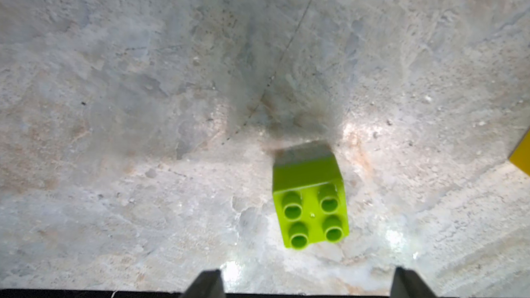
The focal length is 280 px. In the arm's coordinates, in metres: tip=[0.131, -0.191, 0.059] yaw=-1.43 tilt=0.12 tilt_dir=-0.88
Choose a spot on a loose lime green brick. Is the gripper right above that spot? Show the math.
Loose lime green brick: pixel (311, 203)
Spot straight below the gripper: (299, 218)
Gap right in the picture ≈ 0.006 m
Gap up in the picture ≈ 0.004 m
Picture right, in the arm's axes = (cos(yaw), sin(yaw)) = (cos(-1.43), sin(-1.43)) = (0.140, -0.990)
Picture up, in the arm's axes = (-sin(yaw), cos(yaw)) = (0.990, 0.140)
Move = gap right · picture right + gap up · picture up = 0.006 · (0.140, -0.990) + 0.004 · (0.990, 0.140) = (0.005, -0.005) m
New position = tip + move = (0.131, -0.191) + (0.005, -0.005) = (0.136, -0.196) m
Length of the move = √(0.005² + (-0.005)²) = 0.007 m
Lined up (within 0.02 m)? 0.007 < 0.02, so yes
